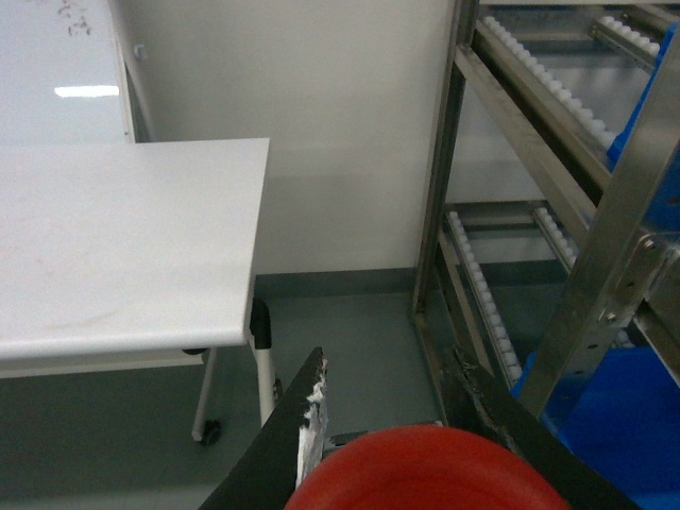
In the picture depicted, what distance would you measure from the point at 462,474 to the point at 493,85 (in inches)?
31.64

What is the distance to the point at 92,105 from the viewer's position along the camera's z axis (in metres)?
0.76

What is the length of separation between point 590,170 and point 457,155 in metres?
0.62

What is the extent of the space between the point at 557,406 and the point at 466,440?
2.036 feet

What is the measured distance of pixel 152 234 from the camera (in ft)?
1.85

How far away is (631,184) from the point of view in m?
0.40

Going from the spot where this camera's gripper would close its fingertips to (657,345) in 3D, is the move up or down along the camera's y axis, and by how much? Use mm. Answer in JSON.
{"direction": "down", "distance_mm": 58}

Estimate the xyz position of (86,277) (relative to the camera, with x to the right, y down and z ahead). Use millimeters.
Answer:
(-307, 11, 500)

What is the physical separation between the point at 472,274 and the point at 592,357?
583mm

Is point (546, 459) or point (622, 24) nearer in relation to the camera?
point (546, 459)

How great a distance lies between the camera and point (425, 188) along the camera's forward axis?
1.07 meters

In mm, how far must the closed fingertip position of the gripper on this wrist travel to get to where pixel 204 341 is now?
374

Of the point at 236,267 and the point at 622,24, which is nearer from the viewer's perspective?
the point at 236,267

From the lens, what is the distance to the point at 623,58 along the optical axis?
3.373 feet

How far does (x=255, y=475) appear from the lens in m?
0.06

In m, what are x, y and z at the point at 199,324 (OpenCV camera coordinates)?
(-0.155, 0.058, 0.443)

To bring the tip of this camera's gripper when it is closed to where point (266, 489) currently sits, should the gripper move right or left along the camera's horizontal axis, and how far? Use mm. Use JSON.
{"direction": "left", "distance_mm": 20}

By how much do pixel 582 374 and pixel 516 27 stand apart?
0.83 meters

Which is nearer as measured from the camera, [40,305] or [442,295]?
[40,305]

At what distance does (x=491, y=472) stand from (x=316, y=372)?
0.119ft

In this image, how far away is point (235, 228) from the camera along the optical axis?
573 mm

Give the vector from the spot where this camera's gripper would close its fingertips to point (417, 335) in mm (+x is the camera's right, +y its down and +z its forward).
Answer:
(205, 192, 1274)

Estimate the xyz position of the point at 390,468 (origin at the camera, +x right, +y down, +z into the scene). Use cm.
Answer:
(0.6, 2.9, 6.3)

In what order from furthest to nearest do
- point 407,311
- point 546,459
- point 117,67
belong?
point 407,311
point 117,67
point 546,459

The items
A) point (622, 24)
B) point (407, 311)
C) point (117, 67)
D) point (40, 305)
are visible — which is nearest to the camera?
point (40, 305)

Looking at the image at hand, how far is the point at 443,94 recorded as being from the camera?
90.8 cm

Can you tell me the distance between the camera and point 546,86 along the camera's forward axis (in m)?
0.72
